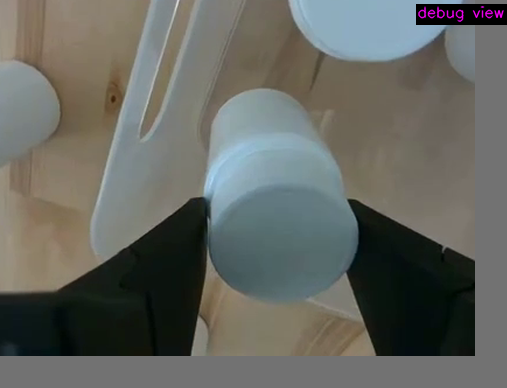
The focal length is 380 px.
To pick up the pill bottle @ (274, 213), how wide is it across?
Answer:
~0.034 m
